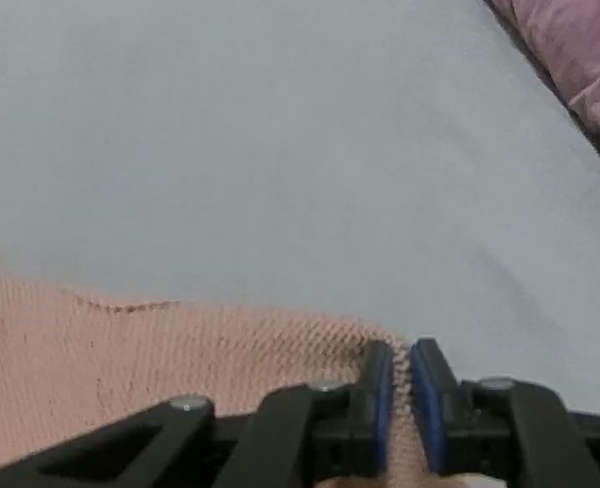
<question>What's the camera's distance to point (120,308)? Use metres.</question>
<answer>The camera is 0.171 metres from point (120,308).</answer>
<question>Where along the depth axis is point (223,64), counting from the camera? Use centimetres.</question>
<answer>The camera is 36.0 centimetres from point (223,64).</answer>
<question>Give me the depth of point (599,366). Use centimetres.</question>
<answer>Estimated at 26.0 centimetres.</answer>
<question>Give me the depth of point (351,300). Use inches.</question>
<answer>It's 10.3 inches away.</answer>
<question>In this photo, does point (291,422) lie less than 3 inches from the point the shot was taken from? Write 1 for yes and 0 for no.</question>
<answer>0</answer>
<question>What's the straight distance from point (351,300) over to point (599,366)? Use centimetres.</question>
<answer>Straight line: 12.0 centimetres.</answer>
